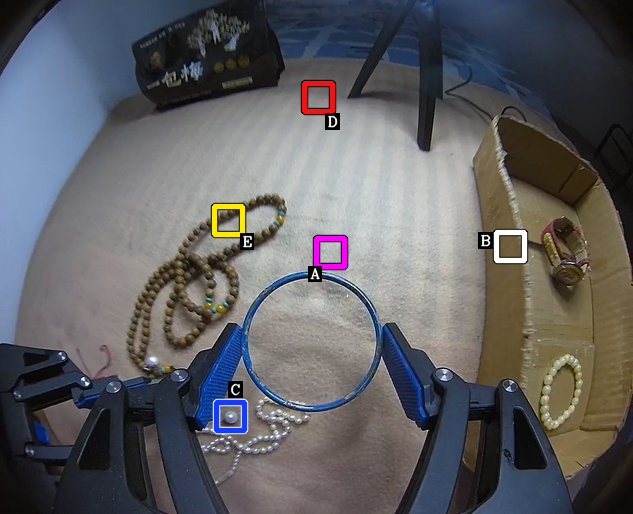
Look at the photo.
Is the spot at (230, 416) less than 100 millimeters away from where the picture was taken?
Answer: No
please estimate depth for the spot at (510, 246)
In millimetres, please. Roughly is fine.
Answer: 103 millimeters
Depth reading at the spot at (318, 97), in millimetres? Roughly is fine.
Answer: 255 millimeters
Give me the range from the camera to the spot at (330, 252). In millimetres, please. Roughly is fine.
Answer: 170 millimeters
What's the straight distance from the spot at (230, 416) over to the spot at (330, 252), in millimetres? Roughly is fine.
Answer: 132 millimeters
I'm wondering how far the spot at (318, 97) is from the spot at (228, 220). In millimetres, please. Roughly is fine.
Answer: 201 millimeters
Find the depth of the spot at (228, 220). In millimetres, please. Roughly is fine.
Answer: 191 millimeters
